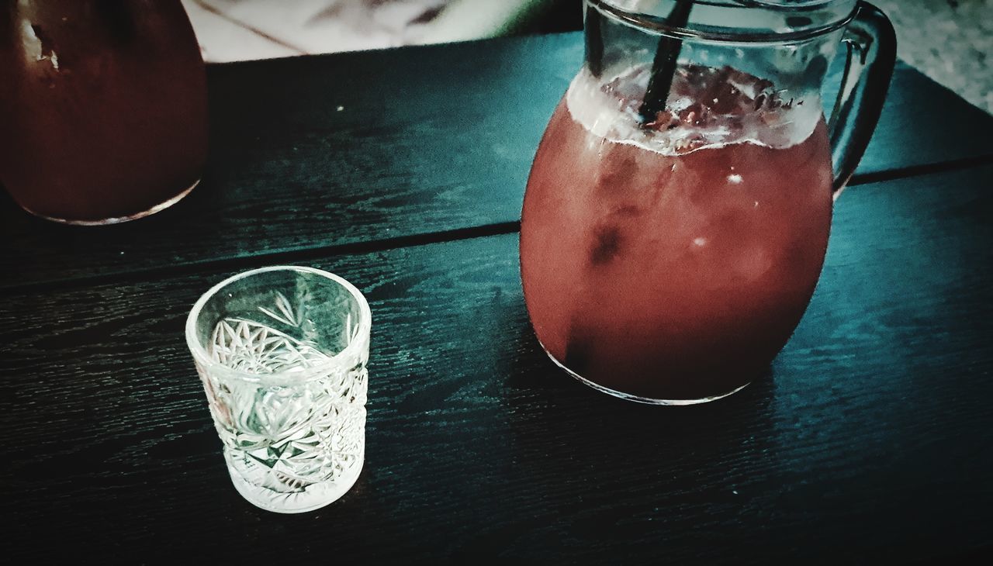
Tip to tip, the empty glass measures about 97 mm.
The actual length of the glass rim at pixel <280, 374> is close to 70 mm.
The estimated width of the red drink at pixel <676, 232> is 120 mm.
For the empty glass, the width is 63 mm.
